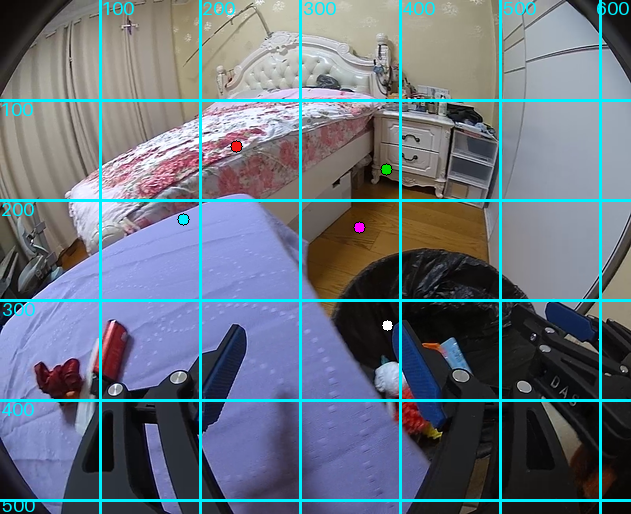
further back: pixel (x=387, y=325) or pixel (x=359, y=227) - Pixel (x=359, y=227).
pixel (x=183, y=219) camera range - 30.4 cm.
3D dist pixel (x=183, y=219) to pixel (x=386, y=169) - 158.1 cm.
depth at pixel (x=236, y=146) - 64.4 cm.
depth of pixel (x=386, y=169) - 159.5 cm.
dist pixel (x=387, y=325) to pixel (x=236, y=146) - 64.7 cm.
